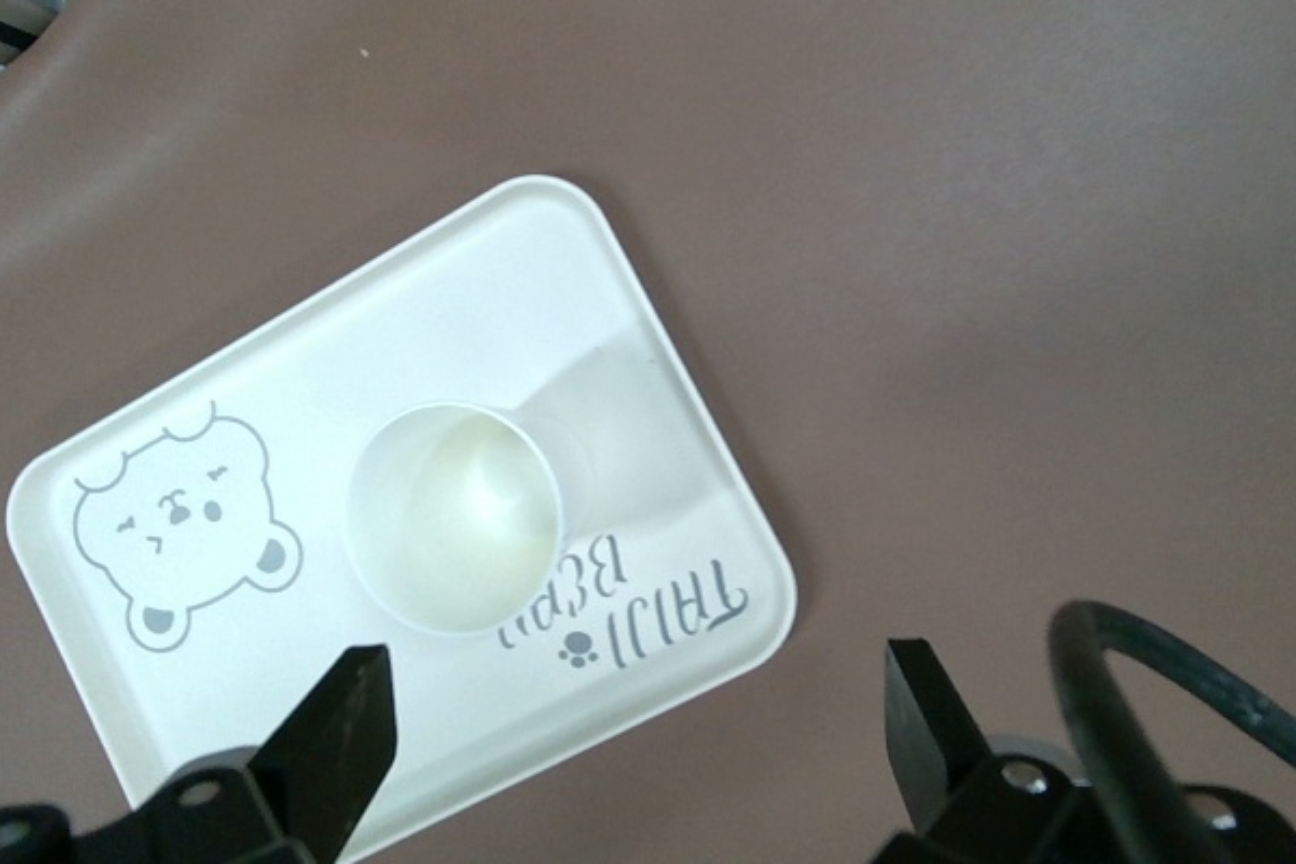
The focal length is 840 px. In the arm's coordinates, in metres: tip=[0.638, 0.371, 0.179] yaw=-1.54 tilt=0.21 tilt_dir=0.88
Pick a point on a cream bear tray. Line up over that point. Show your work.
Cream bear tray: at (177, 539)
Where the gripper would land: (731, 504)
Offset right in the picture ≈ -0.252 m
Offset up in the picture ≈ -0.019 m
Picture right, in the arm's axes = (cos(yaw), sin(yaw)) = (cos(-1.54), sin(-1.54)) = (0.031, -1.000)
Picture up, in the arm's axes = (-sin(yaw), cos(yaw)) = (1.000, 0.031)
Move = offset right × picture right + offset up × picture up = -0.252 × (0.031, -1.000) + (-0.019) × (1.000, 0.031) = (-0.027, 0.251) m
Target = tip + move = (0.638, 0.371) + (-0.027, 0.251) = (0.611, 0.622) m
Length of the move = √((-0.027)² + 0.251²) = 0.252 m
Already lined up (within 0.02 m)? 0.252 ≥ 0.02, so no
